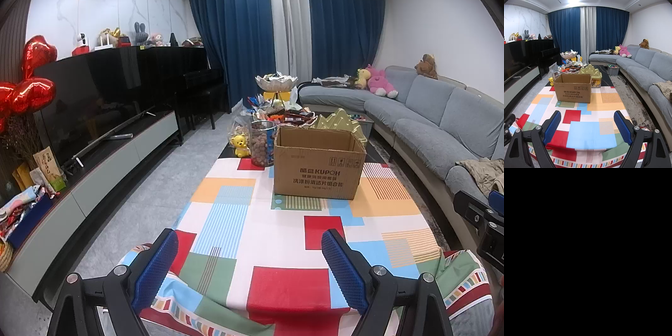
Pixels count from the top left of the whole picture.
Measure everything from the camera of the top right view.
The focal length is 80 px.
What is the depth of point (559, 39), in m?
2.333
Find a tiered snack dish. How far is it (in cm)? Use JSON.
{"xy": [569, 55], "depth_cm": 74.9}
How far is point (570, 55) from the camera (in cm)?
75.5
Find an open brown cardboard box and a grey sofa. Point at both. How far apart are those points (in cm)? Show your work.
Open brown cardboard box: at (574, 89), depth ~ 46.6 cm
Grey sofa: at (651, 72), depth ~ 104.4 cm
Offset across the image ~ 122.6 cm
Depth offset = 104.4 - 46.6 = 57.8 cm
Straight-line distance = sqrt(offset across the image**2 + depth offset**2) = sqrt(122.6**2 + 57.8**2) = 135.5 cm
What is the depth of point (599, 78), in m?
0.626
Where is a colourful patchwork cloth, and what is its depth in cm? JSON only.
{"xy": [586, 124], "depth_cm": 38.2}
